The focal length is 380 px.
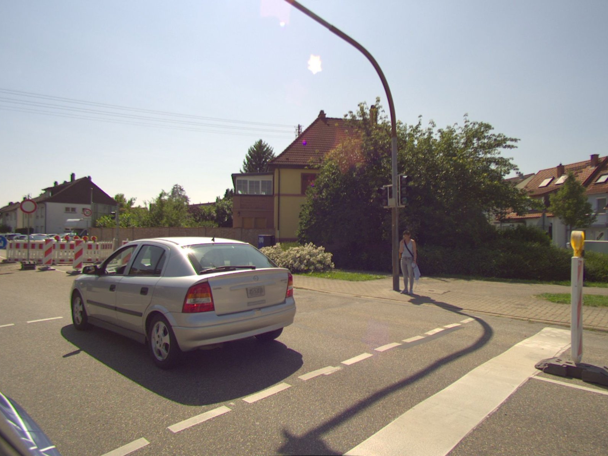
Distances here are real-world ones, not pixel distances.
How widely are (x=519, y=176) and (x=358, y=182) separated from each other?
332 inches

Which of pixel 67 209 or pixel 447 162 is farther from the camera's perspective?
pixel 67 209

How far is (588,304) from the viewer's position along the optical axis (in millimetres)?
8002

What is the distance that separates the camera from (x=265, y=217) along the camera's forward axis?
28.3m

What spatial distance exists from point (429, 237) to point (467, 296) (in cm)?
874

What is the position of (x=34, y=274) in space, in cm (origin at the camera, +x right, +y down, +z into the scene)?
(-1012, 170, 1465)

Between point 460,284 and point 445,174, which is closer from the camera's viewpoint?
point 460,284

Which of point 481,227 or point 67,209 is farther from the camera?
point 67,209

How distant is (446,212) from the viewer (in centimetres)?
1689

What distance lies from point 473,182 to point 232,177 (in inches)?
690

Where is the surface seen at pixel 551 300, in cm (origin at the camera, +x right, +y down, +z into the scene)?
(567, 162, 849)

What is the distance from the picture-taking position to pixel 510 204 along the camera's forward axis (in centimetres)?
1740

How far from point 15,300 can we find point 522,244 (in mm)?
17211

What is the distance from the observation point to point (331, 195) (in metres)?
18.5

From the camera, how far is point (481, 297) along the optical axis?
914 centimetres

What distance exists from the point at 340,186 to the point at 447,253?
6.11m

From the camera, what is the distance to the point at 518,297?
29.8 feet

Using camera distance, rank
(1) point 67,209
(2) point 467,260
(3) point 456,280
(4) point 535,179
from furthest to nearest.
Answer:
(1) point 67,209, (4) point 535,179, (2) point 467,260, (3) point 456,280

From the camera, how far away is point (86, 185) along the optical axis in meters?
61.6

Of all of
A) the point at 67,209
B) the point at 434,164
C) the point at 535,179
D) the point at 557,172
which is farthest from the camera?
the point at 67,209

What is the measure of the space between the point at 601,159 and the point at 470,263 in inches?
1380

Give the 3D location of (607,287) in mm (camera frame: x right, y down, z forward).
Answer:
(10201, 1923, 12377)

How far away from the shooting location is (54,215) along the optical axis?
5860 centimetres
